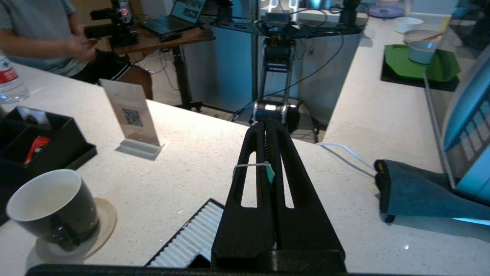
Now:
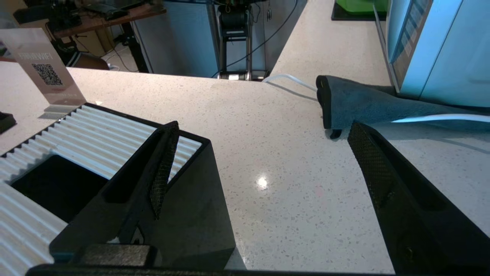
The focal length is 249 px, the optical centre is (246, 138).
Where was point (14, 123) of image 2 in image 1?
[95, 153]
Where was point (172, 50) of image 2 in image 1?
[211, 68]
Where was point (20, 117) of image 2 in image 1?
[99, 147]
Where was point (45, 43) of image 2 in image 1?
[140, 95]
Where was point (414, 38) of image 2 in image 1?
[475, 144]
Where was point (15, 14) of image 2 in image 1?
[84, 30]
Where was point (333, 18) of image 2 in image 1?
[382, 78]
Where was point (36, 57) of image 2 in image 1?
[128, 104]
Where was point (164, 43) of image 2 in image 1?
[205, 60]
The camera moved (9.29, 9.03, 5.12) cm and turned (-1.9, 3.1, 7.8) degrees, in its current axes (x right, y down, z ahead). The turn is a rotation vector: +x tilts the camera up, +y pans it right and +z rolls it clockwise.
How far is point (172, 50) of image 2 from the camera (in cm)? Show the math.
Match in image 1: (211, 68)
Lens distortion: small
Without the rotation = (211, 68) rotated by (1.9, -3.1, -7.8) degrees = (187, 65)
Parallax in x = 187 - 172 = 15 px
Pixels from centre = 187 - 246 = -59 px
Depth = (focal length * move right - pixels from centre * move ahead) / parallax = (249 * 9.29 - (-59) * 5.12) / 15 = (2313.21 - (-302.08)) / 15 = 2615.29 / 15 = 174.4 cm
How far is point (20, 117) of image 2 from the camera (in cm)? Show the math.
Match in image 1: (99, 147)
Lens distortion: small
Without the rotation = (99, 147) rotated by (1.9, -3.1, -7.8) degrees = (83, 160)
Parallax in x = 83 - 20 = 63 px
Pixels from centre = 83 - 246 = -163 px
Depth = (focal length * move right - pixels from centre * move ahead) / parallax = (249 * 9.29 - (-163) * 5.12) / 63 = (2313.21 - (-834.56)) / 63 = 3147.77 / 63 = 50.0 cm
